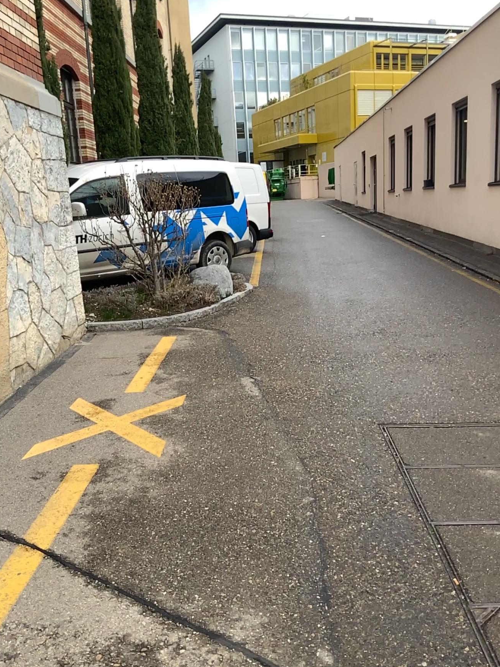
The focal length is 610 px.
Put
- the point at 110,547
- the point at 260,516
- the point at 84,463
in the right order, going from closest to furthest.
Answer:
1. the point at 110,547
2. the point at 260,516
3. the point at 84,463

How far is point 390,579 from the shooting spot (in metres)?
2.38

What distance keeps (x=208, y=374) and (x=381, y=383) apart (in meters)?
1.38

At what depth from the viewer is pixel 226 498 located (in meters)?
3.03

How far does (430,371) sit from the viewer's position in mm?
4850

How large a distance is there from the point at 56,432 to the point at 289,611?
86.6 inches

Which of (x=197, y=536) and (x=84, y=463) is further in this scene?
(x=84, y=463)

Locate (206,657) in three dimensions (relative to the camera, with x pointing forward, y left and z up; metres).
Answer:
(2.01, 0.14, -1.06)

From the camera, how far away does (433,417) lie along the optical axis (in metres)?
3.95

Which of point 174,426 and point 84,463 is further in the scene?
point 174,426

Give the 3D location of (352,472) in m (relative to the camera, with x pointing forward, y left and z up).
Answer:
(3.27, -0.55, -0.74)

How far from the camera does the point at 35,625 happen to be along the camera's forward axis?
7.13ft

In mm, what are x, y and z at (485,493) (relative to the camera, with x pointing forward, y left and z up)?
(2998, -1159, -784)

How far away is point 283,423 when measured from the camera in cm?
395

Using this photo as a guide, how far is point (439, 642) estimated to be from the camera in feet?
6.72

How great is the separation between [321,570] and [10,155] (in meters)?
4.01

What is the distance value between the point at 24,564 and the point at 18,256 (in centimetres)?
305

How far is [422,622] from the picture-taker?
214 centimetres

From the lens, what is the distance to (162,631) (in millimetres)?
2133

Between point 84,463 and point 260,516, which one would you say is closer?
point 260,516

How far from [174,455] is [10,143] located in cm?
297

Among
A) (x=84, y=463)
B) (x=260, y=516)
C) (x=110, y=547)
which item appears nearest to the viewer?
(x=110, y=547)

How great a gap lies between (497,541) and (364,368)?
2.46 metres
